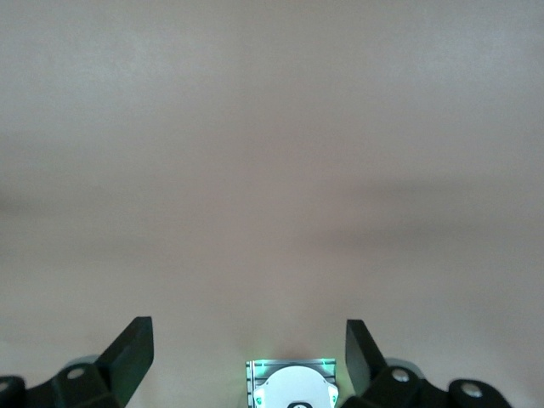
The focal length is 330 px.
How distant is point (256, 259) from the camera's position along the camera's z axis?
2.099 ft

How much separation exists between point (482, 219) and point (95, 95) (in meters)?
0.73

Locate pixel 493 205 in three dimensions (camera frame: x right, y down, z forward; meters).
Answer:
(0.412, 0.000, 0.613)

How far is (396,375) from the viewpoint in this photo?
4.05 inches

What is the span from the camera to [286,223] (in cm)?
61.8

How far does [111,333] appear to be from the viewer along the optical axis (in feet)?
2.25

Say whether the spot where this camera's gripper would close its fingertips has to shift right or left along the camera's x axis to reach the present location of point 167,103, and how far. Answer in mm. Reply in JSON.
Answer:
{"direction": "left", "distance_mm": 168}

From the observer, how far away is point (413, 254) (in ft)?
2.10

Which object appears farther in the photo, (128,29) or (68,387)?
(128,29)

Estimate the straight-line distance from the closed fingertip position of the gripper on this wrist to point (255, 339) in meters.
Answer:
0.58

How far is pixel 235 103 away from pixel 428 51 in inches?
12.92

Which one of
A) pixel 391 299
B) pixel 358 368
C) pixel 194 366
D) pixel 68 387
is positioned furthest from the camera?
pixel 194 366

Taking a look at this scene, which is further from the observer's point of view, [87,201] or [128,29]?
[87,201]

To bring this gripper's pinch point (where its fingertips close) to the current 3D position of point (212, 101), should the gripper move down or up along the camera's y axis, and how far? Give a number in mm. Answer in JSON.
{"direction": "up", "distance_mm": 234}

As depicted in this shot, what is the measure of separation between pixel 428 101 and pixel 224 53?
0.35m

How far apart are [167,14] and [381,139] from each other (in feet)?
1.33

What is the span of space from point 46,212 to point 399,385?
687mm

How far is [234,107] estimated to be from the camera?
556 millimetres

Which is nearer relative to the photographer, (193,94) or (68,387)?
(68,387)

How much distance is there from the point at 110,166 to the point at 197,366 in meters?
0.46

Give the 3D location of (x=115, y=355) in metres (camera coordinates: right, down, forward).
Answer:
(-0.057, 0.054, 0.116)

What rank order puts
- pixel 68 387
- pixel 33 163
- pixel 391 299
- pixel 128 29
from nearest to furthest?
pixel 68 387 < pixel 128 29 < pixel 33 163 < pixel 391 299

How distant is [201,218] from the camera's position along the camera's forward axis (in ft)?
2.01

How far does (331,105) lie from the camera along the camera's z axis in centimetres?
55.7

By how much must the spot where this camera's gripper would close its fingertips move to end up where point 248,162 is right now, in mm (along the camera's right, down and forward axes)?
(-34, -135, 420)

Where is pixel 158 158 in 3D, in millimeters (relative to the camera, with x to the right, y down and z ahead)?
(-204, -83, 580)

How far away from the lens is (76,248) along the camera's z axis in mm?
628
